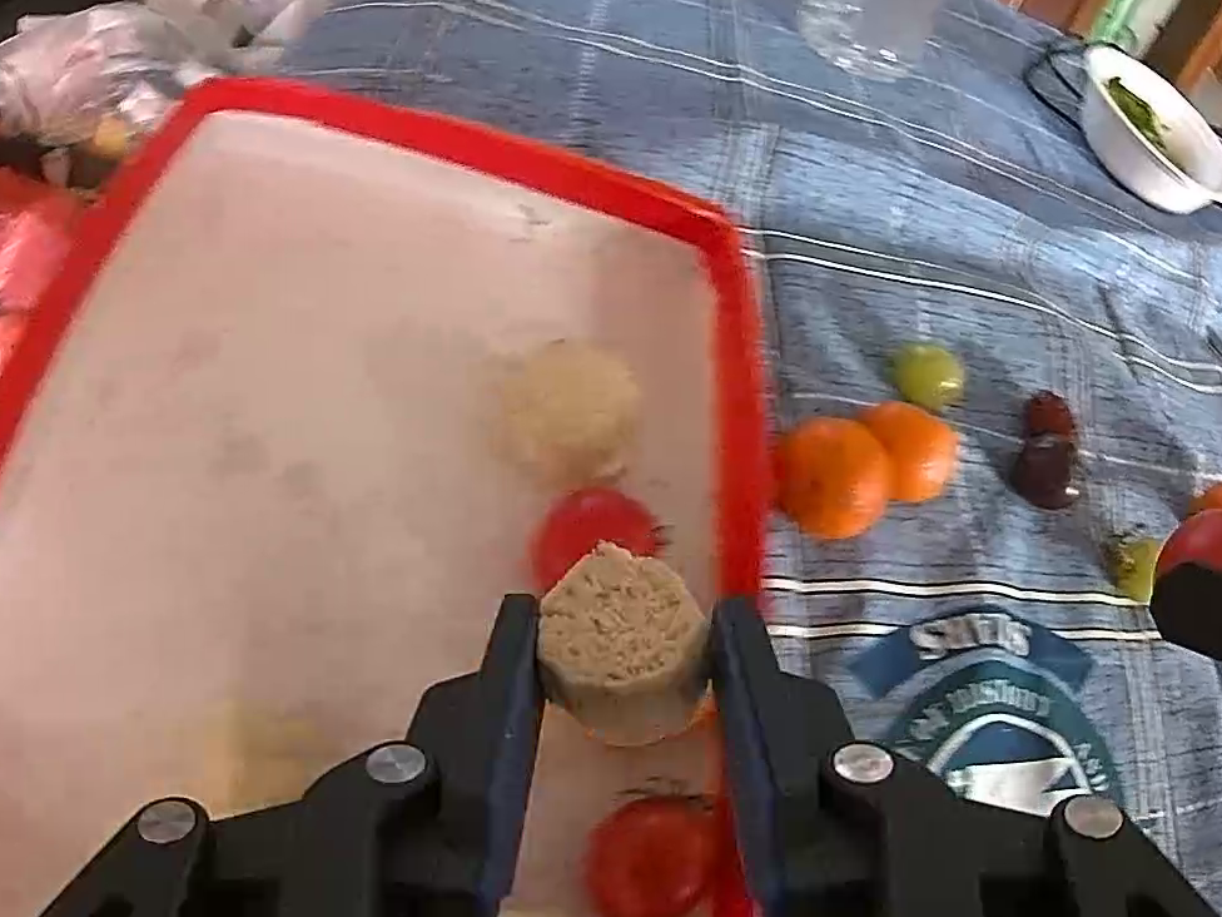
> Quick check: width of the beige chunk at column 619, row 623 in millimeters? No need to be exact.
24
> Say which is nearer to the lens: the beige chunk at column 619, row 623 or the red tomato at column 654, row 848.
beige chunk
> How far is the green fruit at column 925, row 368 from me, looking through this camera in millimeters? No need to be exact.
267
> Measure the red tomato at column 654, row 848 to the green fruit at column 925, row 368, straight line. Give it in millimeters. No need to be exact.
192
